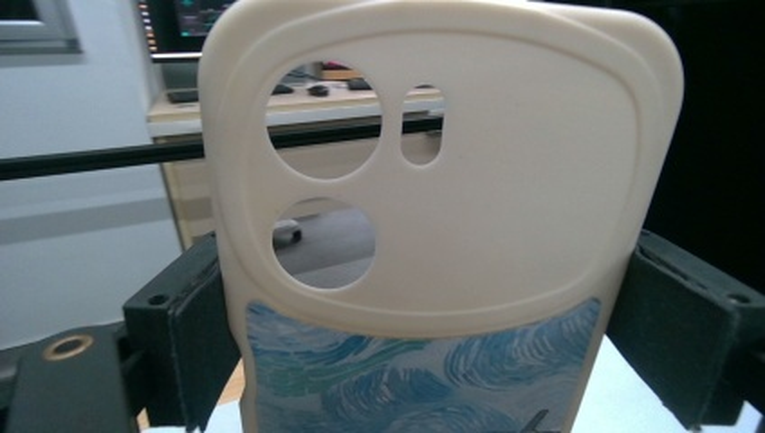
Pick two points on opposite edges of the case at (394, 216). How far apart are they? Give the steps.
Physical size: about 7.7 cm
Endpoints: (215, 216), (645, 216)
Apparent size = 645 - 215 = 430 px
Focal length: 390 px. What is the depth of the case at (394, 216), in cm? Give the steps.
Depth = focal length * physical size / apparent size = 390 * 7.7 / 430 = 7.0 cm
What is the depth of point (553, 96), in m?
0.061
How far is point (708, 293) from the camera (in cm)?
6.3
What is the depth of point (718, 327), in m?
0.061
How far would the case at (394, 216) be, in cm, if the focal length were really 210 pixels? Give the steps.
Depth = focal length * physical size / apparent size = 210 * 7.7 / 430 = 3.8 cm
